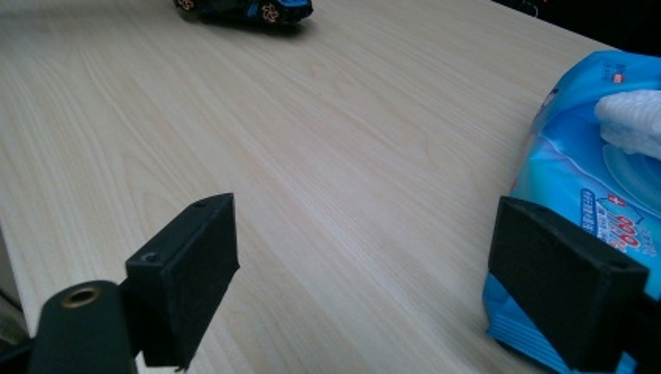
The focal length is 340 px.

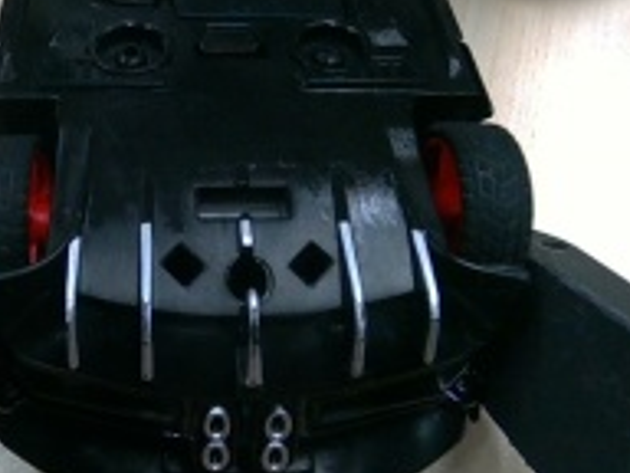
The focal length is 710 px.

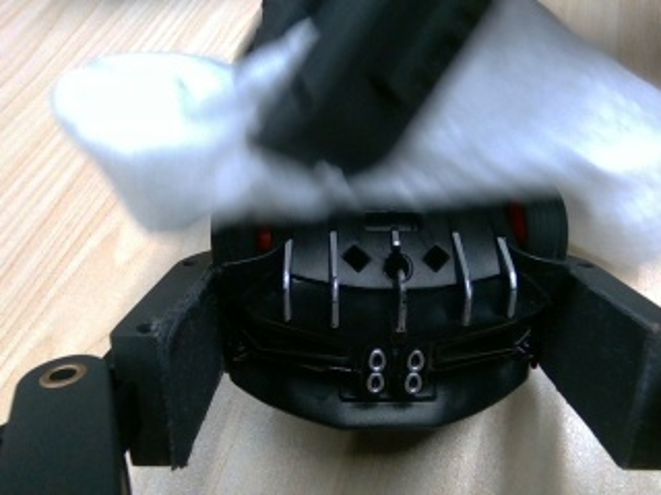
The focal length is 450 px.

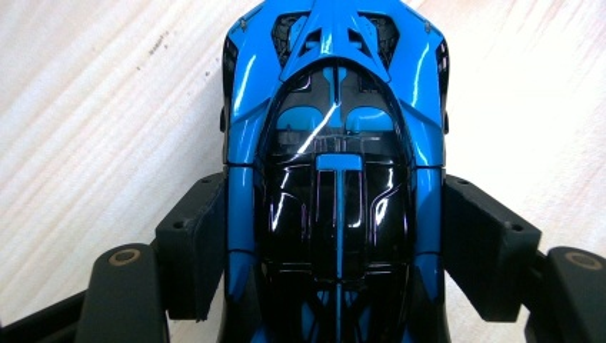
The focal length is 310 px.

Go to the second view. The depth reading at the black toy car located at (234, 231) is 7.3 cm.
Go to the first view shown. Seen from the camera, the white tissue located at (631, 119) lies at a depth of 15.6 cm.
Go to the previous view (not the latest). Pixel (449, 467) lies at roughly 10.2 cm from the camera.
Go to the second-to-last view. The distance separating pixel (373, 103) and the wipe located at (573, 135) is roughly 4.1 cm.
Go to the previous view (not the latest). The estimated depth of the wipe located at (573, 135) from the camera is 8.0 cm.
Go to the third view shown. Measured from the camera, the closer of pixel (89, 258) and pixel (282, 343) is pixel (282, 343).
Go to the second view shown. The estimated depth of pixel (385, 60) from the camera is 9.1 cm.
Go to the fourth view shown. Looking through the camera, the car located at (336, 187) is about 7.0 cm away.
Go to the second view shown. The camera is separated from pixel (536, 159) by 13.3 cm.
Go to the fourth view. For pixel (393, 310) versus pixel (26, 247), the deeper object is pixel (26, 247).
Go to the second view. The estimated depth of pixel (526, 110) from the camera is 13.8 cm.
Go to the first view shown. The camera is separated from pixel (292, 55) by 33.3 cm.
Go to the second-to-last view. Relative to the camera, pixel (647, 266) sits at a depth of 11.6 cm.
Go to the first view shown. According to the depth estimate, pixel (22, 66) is 28.3 cm from the camera.
